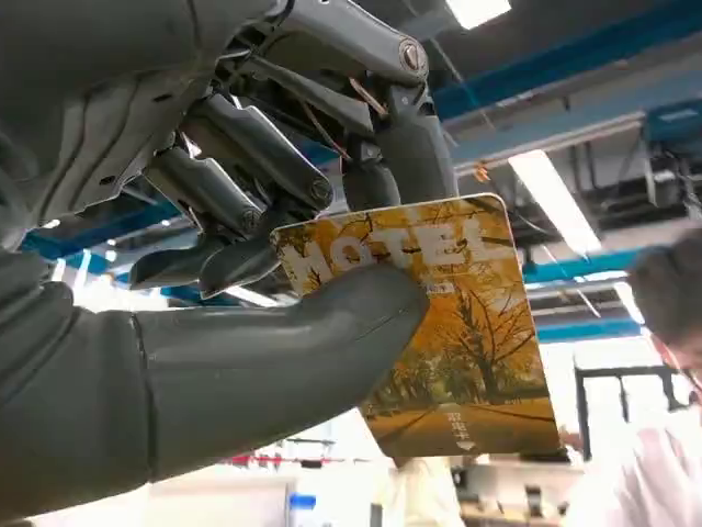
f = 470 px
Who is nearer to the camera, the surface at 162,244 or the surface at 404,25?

surface at 404,25

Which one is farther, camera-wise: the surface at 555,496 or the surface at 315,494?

surface at 555,496

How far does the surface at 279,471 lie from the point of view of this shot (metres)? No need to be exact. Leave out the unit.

0.6

